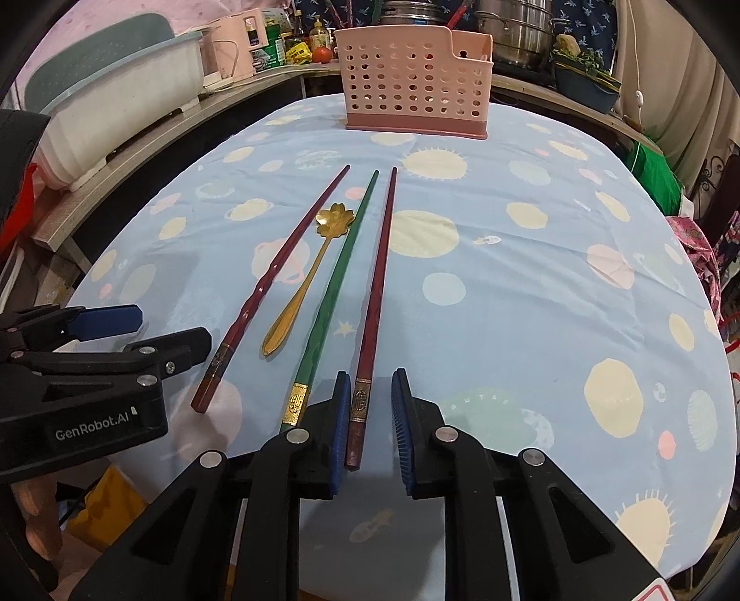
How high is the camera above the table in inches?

4.9 in

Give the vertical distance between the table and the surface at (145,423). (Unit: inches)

2.2 in

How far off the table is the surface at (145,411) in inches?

2.3 in

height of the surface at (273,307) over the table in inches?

0.0 in

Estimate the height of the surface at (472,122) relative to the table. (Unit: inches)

0.8 in

